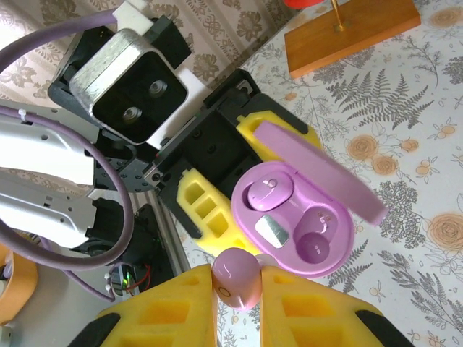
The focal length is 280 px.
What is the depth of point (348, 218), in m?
0.117
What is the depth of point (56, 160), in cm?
26.3
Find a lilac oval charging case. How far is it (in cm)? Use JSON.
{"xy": [291, 202], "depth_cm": 12.5}
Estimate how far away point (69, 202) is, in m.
0.385
